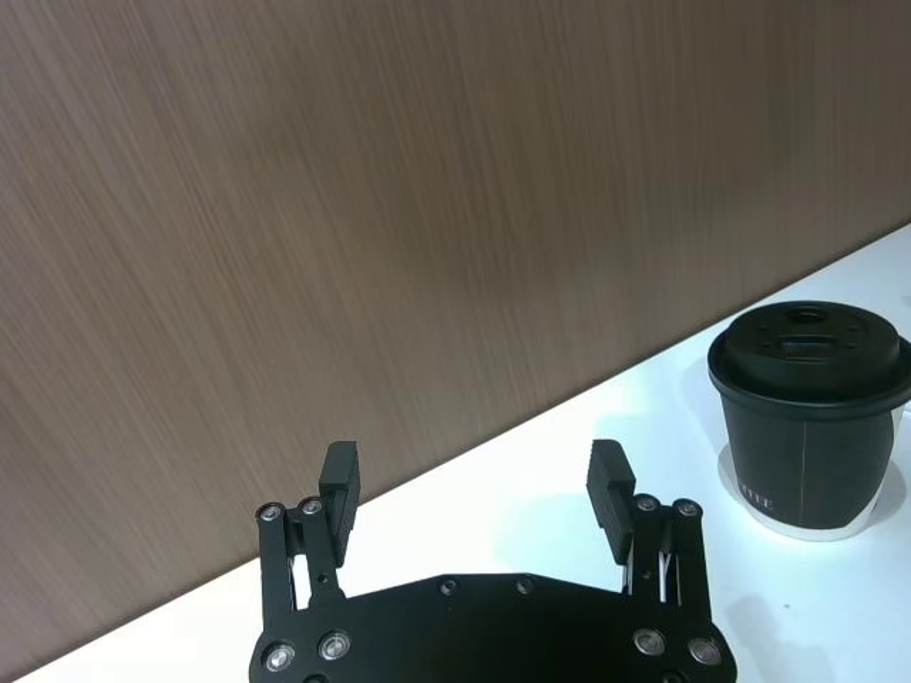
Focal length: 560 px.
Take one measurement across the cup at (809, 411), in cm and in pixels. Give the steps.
Actual size: about 11.6 cm
Edge pixels: (809, 302), (809, 530)
Size in pixels = 530 - 302 = 228 px
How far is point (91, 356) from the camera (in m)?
0.313
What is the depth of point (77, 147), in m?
0.282
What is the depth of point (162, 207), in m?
0.306
